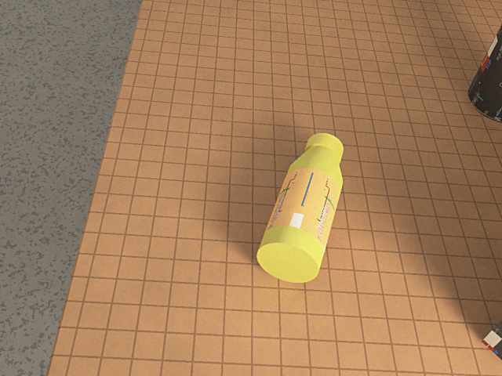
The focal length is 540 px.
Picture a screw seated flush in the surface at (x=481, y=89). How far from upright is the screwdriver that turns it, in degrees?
90 deg.
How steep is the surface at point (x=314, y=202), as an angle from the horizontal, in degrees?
15 deg.
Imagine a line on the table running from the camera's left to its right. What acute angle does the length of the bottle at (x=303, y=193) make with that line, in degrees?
72 deg.
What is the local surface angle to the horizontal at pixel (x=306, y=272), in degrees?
90 deg.
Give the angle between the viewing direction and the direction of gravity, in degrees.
41 deg.
